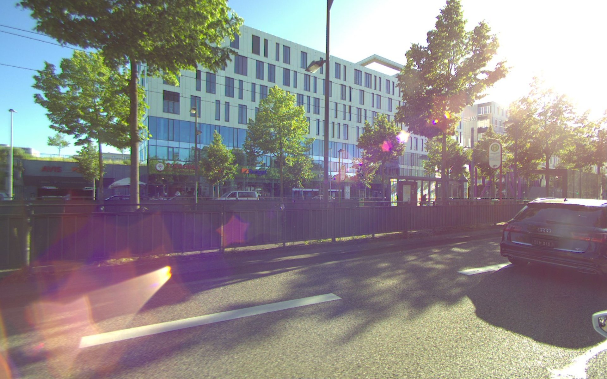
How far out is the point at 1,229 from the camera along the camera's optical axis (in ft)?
13.9

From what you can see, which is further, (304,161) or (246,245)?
(304,161)

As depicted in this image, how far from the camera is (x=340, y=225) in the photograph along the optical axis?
26.2ft

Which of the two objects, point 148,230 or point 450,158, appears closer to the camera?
point 148,230

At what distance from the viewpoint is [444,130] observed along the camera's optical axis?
36.0 feet

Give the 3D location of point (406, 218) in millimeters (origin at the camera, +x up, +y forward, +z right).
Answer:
(-778, 9442, 3040)

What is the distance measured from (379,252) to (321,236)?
1490 millimetres

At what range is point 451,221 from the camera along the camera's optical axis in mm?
10877

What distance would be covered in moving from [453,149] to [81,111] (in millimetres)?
30369

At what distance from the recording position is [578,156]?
877 inches

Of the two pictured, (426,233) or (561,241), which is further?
(426,233)

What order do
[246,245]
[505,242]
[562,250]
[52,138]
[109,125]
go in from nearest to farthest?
[562,250] < [505,242] < [246,245] < [109,125] < [52,138]

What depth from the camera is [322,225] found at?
7.60 metres

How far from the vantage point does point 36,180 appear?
141ft

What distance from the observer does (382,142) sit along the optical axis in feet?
90.3

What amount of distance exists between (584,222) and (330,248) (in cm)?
451

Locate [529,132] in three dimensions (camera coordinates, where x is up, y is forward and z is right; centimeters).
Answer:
(307, 1681, 1207)

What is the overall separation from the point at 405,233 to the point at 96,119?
47.0ft

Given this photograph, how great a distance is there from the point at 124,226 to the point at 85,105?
39.8 ft

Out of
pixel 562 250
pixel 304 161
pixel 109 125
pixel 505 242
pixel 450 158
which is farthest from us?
pixel 304 161

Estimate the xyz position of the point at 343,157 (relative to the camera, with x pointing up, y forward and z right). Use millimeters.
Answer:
(6049, 57095, 6876)

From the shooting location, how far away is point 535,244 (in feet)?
16.9

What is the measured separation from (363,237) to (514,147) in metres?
14.3
